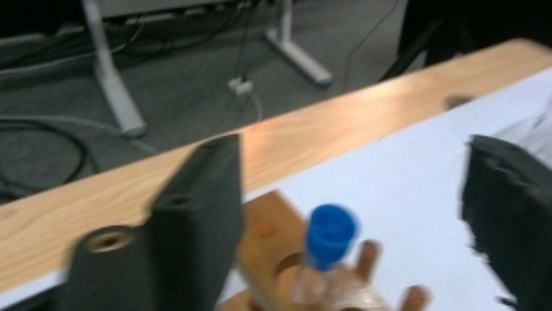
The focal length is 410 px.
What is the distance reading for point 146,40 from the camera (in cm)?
188.0

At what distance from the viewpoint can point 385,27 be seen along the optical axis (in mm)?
2132

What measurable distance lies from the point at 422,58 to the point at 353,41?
379 mm

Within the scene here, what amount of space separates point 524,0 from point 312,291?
1.32 metres

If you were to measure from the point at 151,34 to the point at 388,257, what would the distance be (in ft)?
6.20

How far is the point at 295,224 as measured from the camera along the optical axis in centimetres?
17.4

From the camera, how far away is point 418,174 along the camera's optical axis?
0.33m

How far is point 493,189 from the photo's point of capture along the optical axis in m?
0.08

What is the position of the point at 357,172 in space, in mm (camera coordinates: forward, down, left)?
(325, 14, -67)

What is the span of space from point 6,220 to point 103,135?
1116mm

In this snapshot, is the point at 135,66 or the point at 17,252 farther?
the point at 135,66

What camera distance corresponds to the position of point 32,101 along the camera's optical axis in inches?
58.59

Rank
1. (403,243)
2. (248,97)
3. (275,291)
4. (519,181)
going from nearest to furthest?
(519,181), (275,291), (403,243), (248,97)

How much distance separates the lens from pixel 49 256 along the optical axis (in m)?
0.29

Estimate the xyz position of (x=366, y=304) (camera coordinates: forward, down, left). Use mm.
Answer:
(146, 55, -33)

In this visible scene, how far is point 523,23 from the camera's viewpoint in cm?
115.5

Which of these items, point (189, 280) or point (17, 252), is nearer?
point (189, 280)

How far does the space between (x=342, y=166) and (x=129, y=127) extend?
1133 millimetres

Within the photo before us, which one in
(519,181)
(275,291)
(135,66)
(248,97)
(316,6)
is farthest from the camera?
(316,6)

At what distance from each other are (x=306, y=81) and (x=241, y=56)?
32.9cm

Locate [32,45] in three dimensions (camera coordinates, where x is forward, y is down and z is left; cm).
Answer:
(177.9, -45.8, 100.3)

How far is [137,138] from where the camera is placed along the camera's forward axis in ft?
4.44

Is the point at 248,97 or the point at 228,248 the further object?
the point at 248,97
